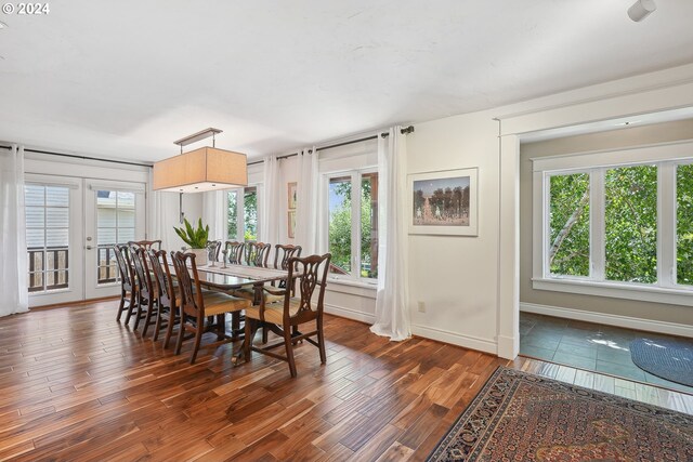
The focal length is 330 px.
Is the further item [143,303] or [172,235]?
[172,235]

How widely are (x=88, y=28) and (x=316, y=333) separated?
2734mm

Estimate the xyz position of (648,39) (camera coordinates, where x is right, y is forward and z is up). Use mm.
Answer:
(1888, 2074, 1200)

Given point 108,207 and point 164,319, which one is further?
point 108,207

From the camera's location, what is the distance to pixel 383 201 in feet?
13.0

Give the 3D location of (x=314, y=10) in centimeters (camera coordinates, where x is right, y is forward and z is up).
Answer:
(-17, 180, 120)

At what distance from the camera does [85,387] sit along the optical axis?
2.55 m

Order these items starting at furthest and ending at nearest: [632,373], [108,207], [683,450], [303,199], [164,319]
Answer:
[108,207] > [303,199] > [164,319] > [632,373] > [683,450]

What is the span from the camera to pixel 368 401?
2.39 meters

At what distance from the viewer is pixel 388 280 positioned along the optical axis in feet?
12.6

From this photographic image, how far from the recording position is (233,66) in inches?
95.9

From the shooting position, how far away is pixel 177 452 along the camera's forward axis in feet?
6.03

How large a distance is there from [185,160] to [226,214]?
9.07 feet

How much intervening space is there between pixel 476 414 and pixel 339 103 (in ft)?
9.19

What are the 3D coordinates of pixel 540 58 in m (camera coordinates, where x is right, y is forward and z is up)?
(1.35, 2.31, 1.20)

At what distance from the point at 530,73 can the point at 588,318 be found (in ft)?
11.2

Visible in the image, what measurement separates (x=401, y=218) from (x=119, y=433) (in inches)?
118

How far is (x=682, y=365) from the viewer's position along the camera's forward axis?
2930mm

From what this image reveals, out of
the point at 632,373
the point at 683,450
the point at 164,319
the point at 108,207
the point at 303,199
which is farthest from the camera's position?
the point at 108,207

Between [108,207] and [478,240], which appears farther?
[108,207]

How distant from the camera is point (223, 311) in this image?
3168 mm

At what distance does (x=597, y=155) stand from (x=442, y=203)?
2288mm

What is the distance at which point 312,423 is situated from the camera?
213 cm
